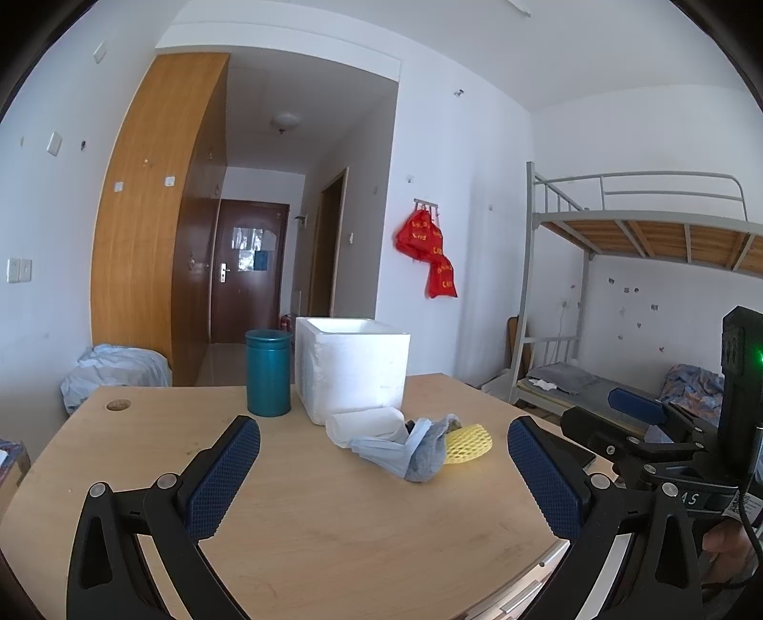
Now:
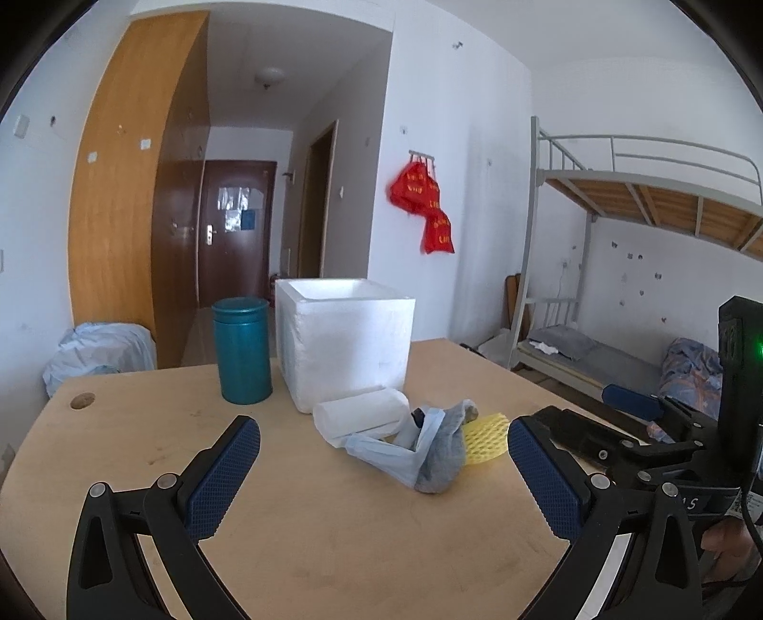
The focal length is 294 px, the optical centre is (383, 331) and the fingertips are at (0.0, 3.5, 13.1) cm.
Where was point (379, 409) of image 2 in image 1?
[379, 422]
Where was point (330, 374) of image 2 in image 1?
[340, 392]
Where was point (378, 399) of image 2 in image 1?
[379, 414]
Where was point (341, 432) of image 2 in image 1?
[348, 438]
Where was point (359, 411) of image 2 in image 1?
[363, 422]
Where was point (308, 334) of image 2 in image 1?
[324, 359]
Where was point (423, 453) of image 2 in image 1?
[411, 448]
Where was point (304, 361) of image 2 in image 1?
[321, 381]
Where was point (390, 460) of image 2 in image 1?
[386, 453]
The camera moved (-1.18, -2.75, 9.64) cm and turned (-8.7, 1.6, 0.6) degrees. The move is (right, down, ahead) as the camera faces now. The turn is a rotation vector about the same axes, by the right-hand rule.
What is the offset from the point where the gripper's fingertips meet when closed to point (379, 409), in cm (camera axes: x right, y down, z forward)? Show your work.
In image 1: (379, 422)
Lens distortion: small
With the camera's turn undone = (379, 422) rotated by (8.7, -1.6, -0.6) degrees = (372, 375)
Parallax in y = 375 - 409 = -34 px
Pixels from centre = 375 - 331 = 44 px
Depth = (focal length * move down - pixels from centre * move ahead) / parallax = (294 * (-2.75) - 44 * 9.64) / (-34) = (-808.5 - 424.16) / (-34) = -1232.66 / (-34) = 36.3 cm
Right of the camera ≈ -0.6 cm
Down from the camera ≈ 9.9 cm
Offset = (right, down, depth) - fingertips = (-0.6, 9.9, 36.3) - (0.0, 3.5, 13.1) = (-0.6, 6.4, 23.2) cm
Would closing now pinch that exact spot? no
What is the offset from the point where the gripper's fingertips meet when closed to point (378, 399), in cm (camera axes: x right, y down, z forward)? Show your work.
In image 1: (379, 414)
Lens distortion: small
With the camera's turn undone = (379, 414) rotated by (8.7, -1.6, -0.6) degrees = (372, 368)
Parallax in y = 368 - 399 = -31 px
Pixels from centre = 368 - 331 = 37 px
Depth = (focal length * move down - pixels from centre * move ahead) / parallax = (294 * (-2.75) - 37 * 9.64) / (-31) = (-808.5 - 356.68) / (-31) = -1165.18 / (-31) = 37.6 cm
Right of the camera ≈ -0.7 cm
Down from the camera ≈ 8.8 cm
Offset = (right, down, depth) - fingertips = (-0.7, 8.8, 37.6) - (0.0, 3.5, 13.1) = (-0.7, 5.3, 24.5) cm
Would closing now pinch that exact spot? no
